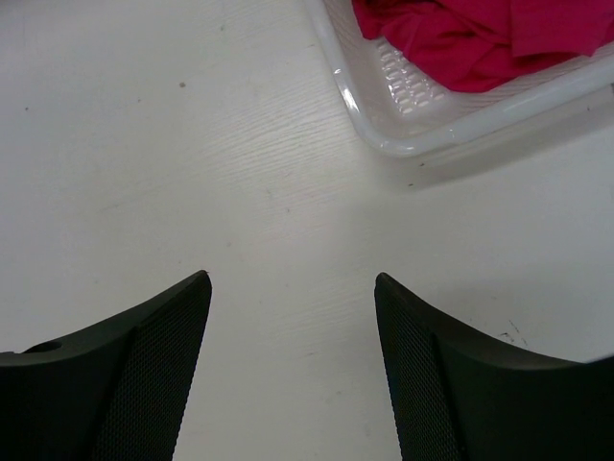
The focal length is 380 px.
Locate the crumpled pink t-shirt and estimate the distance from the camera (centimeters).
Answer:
(460, 38), 31.4 centimeters

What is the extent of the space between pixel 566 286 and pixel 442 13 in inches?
10.69

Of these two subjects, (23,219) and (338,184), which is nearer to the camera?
(338,184)

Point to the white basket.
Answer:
(403,135)

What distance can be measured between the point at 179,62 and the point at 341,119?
0.620 feet

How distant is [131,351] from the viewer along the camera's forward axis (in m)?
0.083

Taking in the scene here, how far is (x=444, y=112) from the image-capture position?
357 mm

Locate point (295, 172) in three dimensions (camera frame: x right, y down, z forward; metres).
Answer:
(-0.012, -0.067, 0.395)

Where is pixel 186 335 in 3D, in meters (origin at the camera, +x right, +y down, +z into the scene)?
(-0.039, 0.032, 0.119)

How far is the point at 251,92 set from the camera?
394 millimetres

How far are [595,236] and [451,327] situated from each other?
0.345 metres

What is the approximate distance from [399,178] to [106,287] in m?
0.369

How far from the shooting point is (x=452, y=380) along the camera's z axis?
70 mm

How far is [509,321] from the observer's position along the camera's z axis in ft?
1.207

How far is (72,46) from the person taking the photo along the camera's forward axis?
42.9 centimetres

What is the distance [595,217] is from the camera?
343 millimetres

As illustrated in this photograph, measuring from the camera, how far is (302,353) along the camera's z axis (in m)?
0.416

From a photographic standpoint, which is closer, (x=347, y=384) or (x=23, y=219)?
(x=347, y=384)

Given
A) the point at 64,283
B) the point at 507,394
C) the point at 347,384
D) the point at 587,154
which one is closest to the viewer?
the point at 507,394
